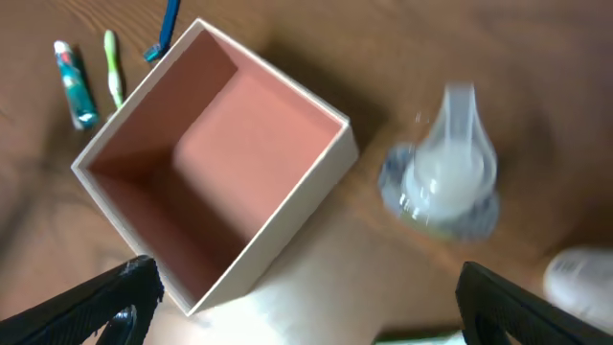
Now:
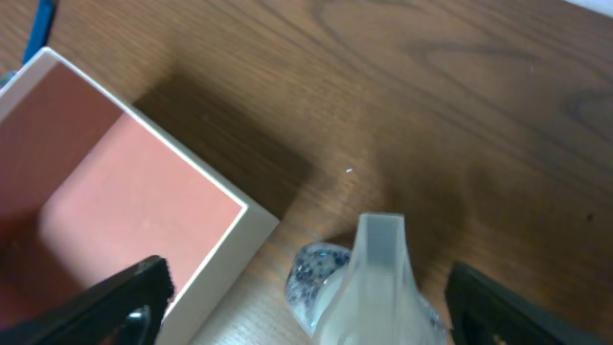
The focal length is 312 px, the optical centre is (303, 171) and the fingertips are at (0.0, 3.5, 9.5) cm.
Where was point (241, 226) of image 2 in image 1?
[341, 141]
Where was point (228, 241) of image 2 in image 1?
[332, 150]
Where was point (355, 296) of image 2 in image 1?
[440, 152]
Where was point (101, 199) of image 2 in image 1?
[219, 138]
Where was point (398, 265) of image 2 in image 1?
[469, 128]
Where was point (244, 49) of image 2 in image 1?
[331, 22]
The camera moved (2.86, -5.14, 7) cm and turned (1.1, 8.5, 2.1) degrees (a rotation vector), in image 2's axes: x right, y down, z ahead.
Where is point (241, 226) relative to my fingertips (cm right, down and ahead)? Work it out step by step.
Same point in image 1: (341, 141)
Lens distortion: small
With the camera's turn undone = (341, 141) rotated by (-1.1, -8.5, -2.1) degrees = (294, 147)
Disparity in y = 147 - 226 = -79 px
Pixels from centre = 147 - 171 = -24 px
Depth = (focal length × move down - pixels from centre × move ahead) / disparity = (312 × (-5.14) - (-24) × 7) / (-79) = (-1603.68 - (-168)) / (-79) = -1435.68 / (-79) = 18.2 cm
Right of the camera = (x - centre x) × depth / focal length = (241 - 303) × 18.2 / 312 = -3.6 cm
Down from the camera = (y - centre y) × depth / focal length = (226 - 171) × 18.2 / 312 = 3.2 cm
From the fingertips = (right, down, depth) - fingertips = (-3.6, 3.2, 18.2) - (0.0, 3.5, 9.5) = (-3.6, -0.3, 8.7) cm
Is that point where the fingertips would close? no
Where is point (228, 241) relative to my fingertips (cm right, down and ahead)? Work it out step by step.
Same point in image 1: (332, 150)
Lens distortion: small
With the camera's turn undone = (332, 150) rotated by (-1.1, -8.5, -2.1) degrees = (285, 156)
Disparity in y = 156 - 241 = -85 px
Pixels from centre = 156 - 171 = -15 px
Depth = (focal length × move down - pixels from centre × move ahead) / disparity = (312 × (-5.14) - (-15) × 7) / (-85) = (-1603.68 - (-105)) / (-85) = -1498.68 / (-85) = 17.6 cm
Right of the camera = (x - centre x) × depth / focal length = (228 - 303) × 17.6 / 312 = -4.2 cm
Down from the camera = (y - centre y) × depth / focal length = (241 - 171) × 17.6 / 312 = 3.9 cm
From the fingertips = (right, down, depth) - fingertips = (-4.2, 3.9, 17.6) - (0.0, 3.5, 9.5) = (-4.2, 0.4, 8.1) cm
Is that point where the fingertips would close? no
